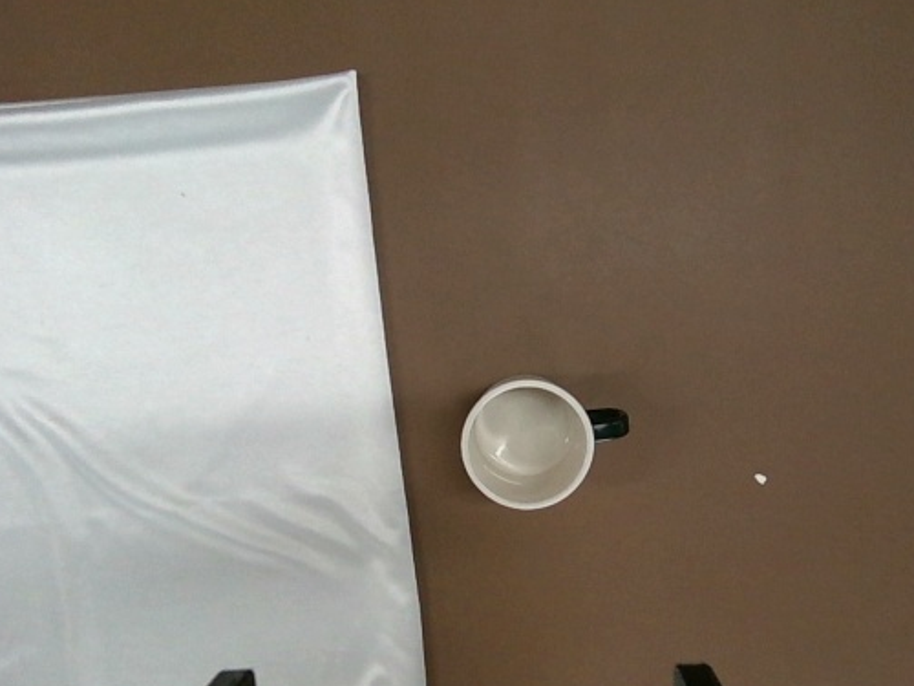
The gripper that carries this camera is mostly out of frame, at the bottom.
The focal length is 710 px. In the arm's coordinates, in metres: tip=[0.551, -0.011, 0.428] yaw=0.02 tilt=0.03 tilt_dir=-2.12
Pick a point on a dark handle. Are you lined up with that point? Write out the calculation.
Dark handle: at (609, 421)
Spot straight below the gripper: (505, 419)
Error right in the image ≈ 0.080 m
Error up in the image ≈ 0.003 m
Image right, in the arm's axes = (cos(yaw), sin(yaw)) = (cos(0.02), sin(0.02)) = (1.000, 0.020)
Image up, in the arm's axes = (-sin(yaw), cos(yaw)) = (-0.020, 1.000)
Move = error right × image right + error up × image up = 0.080 × (1.000, 0.020) + 0.003 × (-0.020, 1.000) = (0.080, 0.005) m
Goal = tip + move = (0.551, -0.011) + (0.080, 0.005) = (0.631, -0.006) m
Length of the move = √(0.080² + 0.005²) = 0.080 m
Lined up (within 0.02 m)? 0.080 ≥ 0.02, so no
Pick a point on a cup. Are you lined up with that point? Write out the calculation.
Cup: at (529, 434)
Spot straight below the gripper: (505, 419)
Error right in the image ≈ 0.020 m
Error up in the image ≈ -0.013 m
Image right, in the arm's axes = (cos(yaw), sin(yaw)) = (cos(0.02), sin(0.02)) = (1.000, 0.020)
Image up, in the arm's axes = (-sin(yaw), cos(yaw)) = (-0.020, 1.000)
Move = error right × image right + error up × image up = 0.020 × (1.000, 0.020) + (-0.013) × (-0.020, 1.000) = (0.020, -0.013) m
Goal = tip + move = (0.551, -0.011) + (0.020, -0.013) = (0.571, -0.024) m
Length of the move = √(0.020² + (-0.013)²) = 0.024 m
Lined up (within 0.02 m)? 0.024 ≥ 0.02, so no
